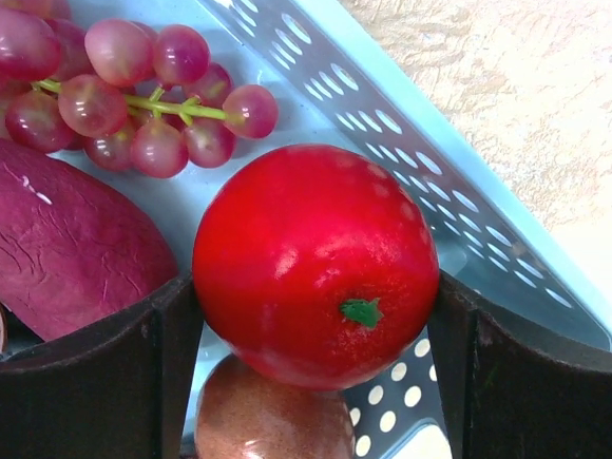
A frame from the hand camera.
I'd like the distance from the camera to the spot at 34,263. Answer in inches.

4.5 in

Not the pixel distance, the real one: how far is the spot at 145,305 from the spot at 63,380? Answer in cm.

4.2 cm

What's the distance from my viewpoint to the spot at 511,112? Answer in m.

0.171 m

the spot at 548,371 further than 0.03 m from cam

yep

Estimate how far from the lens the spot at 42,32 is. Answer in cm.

11.0 cm

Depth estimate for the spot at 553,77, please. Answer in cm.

16.9 cm

